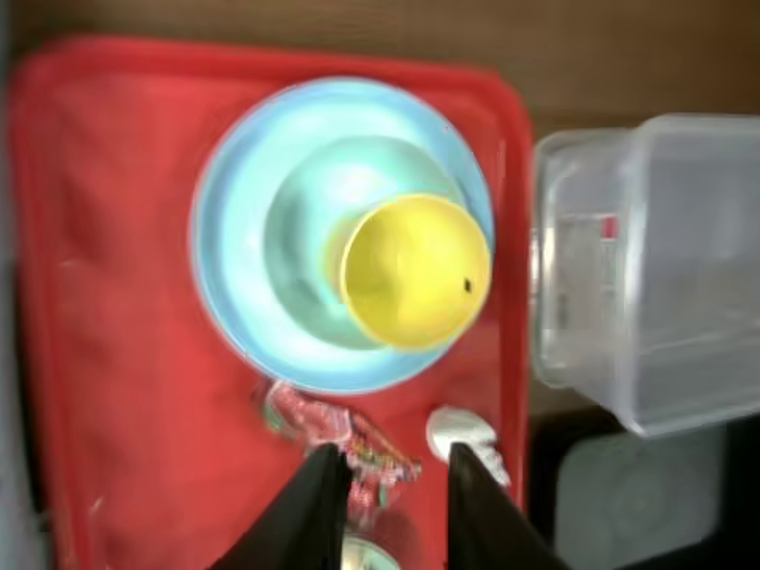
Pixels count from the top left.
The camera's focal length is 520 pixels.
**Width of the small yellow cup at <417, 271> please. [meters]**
0.075

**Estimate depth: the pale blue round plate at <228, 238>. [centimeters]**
29.6

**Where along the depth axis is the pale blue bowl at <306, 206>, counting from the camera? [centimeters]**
31.2

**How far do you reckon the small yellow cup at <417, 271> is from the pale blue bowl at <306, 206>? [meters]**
0.093

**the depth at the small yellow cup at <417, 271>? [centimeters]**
26.1

